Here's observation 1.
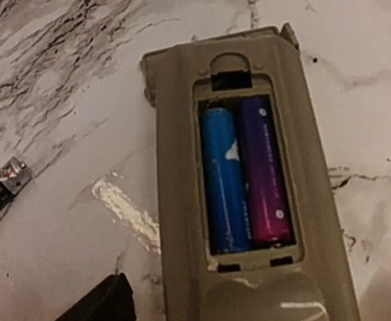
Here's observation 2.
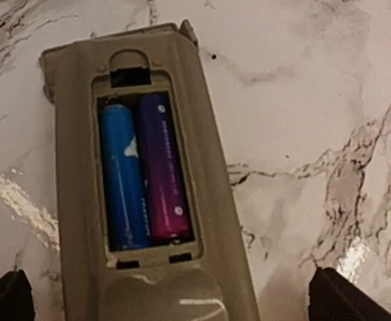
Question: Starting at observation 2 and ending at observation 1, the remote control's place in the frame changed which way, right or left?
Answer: Right

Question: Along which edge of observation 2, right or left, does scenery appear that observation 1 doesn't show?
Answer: Right

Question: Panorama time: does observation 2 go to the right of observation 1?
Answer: Yes

